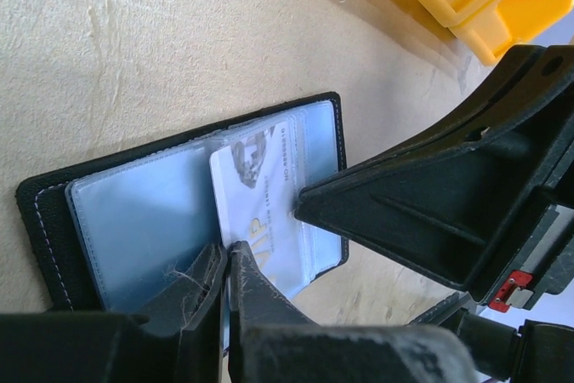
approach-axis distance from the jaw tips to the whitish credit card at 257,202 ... 2.1 cm
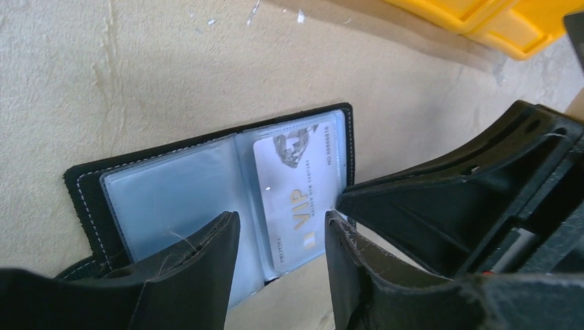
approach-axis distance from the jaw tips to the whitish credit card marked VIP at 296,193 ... 2.8 cm
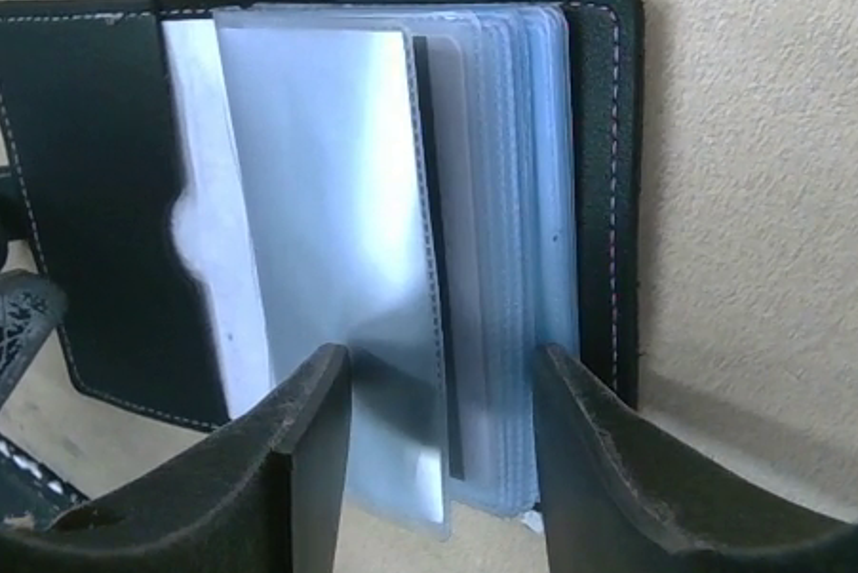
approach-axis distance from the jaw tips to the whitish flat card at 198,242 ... 3.9 cm
